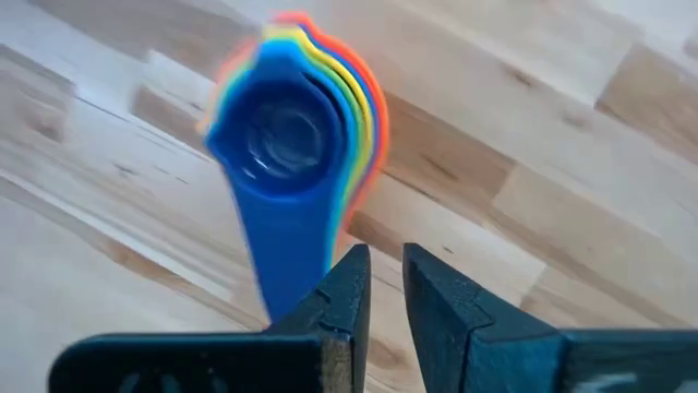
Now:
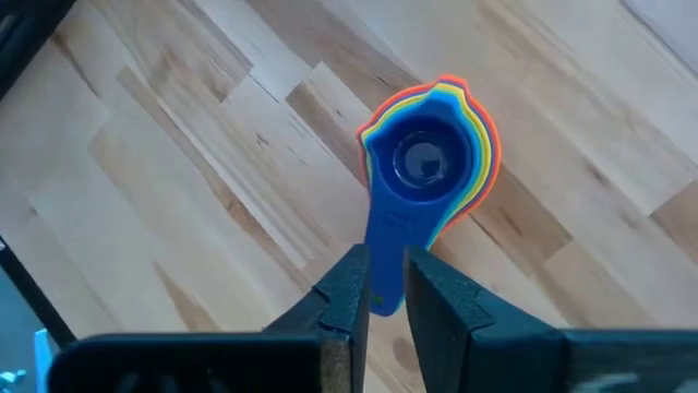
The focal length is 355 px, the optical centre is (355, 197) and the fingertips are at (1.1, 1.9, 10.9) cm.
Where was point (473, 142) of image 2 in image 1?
[335, 94]
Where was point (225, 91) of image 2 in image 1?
[55, 126]
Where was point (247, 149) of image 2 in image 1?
[112, 187]
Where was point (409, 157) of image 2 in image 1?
[269, 140]
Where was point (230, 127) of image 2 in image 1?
[82, 168]
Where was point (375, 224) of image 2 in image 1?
[256, 236]
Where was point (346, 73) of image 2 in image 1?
[186, 54]
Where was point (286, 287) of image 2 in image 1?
[221, 325]
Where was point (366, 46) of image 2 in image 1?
[197, 11]
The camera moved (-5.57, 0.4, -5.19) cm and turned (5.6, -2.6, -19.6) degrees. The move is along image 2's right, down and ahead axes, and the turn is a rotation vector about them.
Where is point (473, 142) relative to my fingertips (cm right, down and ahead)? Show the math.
Same point in image 1: (335, 94)
Lens distortion: small
Corrected for the turn = (335, 94) rotated by (-5.6, 2.6, 19.6) degrees = (380, 132)
Shift in x = 380 − 473 = -93 px
Pixels from centre = 380 − 355 = 25 px
Depth = (focal length × move right − pixels from centre × move ahead) / shift = (355 × (-5.57) − 25 × (-5.19)) / (-93) = (-1977.35 − (-129.75)) / (-93) = -1847.6 / (-93) = 19.9 cm
Right of the camera = (x − centre x) × depth / focal length = (473 − 355) × 19.9 / 355 = 6.6 cm
Down from the camera = (y − centre y) × depth / focal length = (142 − 197) × 19.9 / 355 = -3.1 cm
Offset = (right, down, depth) − fingertips = (6.6, -3.1, 19.9) − (1.1, 1.9, 10.9) = (5.5, -5.0, 9.0) cm
Between the fingers? no
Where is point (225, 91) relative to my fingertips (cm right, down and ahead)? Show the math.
Same point in image 1: (55, 126)
Lens distortion: small
Corrected for the turn = (55, 126) rotated by (-5.6, 2.6, 19.6) degrees = (121, 75)
Shift in x = 121 − 225 = -104 px
Pixels from centre = 121 − 355 = -234 px
Depth = (focal length × move right − pixels from centre × move ahead) / shift = (355 × (-5.57) − (-234) × (-5.19)) / (-104) = (-1977.35 − 1214.46) / (-104) = -3191.81 / (-104) = 30.7 cm
Right of the camera ≈ -11.4 cm
Down from the camera ≈ -9.2 cm
Offset = (right, down, depth) − fingertips = (-11.4, -9.2, 30.7) − (1.1, 1.9, 10.9) = (-12.5, -11.1, 19.8) cm
Between the fingers? no
